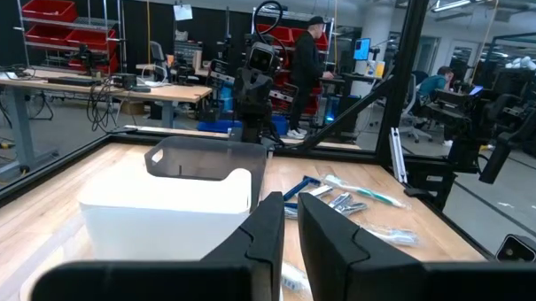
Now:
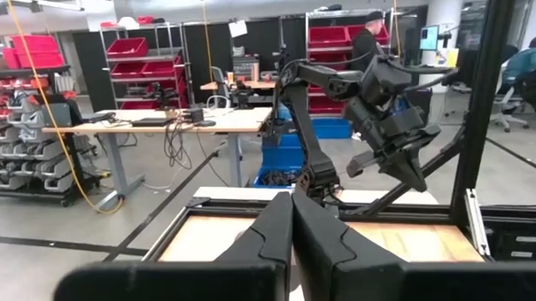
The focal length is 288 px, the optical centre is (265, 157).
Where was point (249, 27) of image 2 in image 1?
[195, 12]
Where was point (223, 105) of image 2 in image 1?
[160, 79]
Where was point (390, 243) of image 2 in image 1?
[321, 173]
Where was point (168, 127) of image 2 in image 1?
[94, 88]
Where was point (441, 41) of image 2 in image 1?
[371, 53]
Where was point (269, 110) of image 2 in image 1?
[209, 89]
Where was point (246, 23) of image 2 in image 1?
[192, 8]
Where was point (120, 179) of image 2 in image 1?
[25, 148]
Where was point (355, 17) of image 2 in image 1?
[299, 21]
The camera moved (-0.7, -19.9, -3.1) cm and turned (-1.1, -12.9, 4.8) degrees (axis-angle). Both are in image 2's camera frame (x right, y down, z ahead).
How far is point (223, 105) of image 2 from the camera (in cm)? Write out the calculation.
In image 1: (160, 79)
Lens distortion: small
Without the rotation = (160, 79) rotated by (1.1, 12.9, -4.8) degrees = (223, 84)
Disparity in y = 84 - 105 = -21 px
Pixels from centre = 84 - 157 = -73 px
Depth = (focal length × move down - pixels from centre × move ahead) / disparity = (288 × (-19.9) - (-73) × (-3.1)) / (-21) = (-5731.2 - 226.3) / (-21) = -5957.5 / (-21) = 283.7 cm
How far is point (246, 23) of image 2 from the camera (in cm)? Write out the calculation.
In image 1: (192, 8)
Lens distortion: small
Without the rotation = (192, 8) rotated by (1.1, 12.9, -4.8) degrees = (246, 10)
Disparity in y = 10 - 23 = -13 px
Pixels from centre = 10 - 157 = -147 px
Depth = (focal length × move down - pixels from centre × move ahead) / disparity = (288 × (-19.9) - (-147) × (-3.1)) / (-13) = (-5731.2 - 455.7) / (-13) = -6186.9 / (-13) = 475.9 cm
